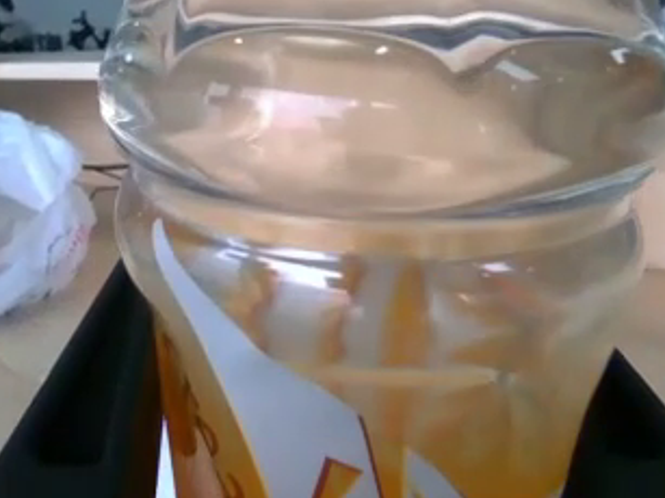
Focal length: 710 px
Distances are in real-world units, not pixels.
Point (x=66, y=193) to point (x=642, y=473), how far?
23.0 in

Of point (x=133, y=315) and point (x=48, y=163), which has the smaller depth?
point (x=133, y=315)

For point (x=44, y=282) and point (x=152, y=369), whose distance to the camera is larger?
point (x=44, y=282)

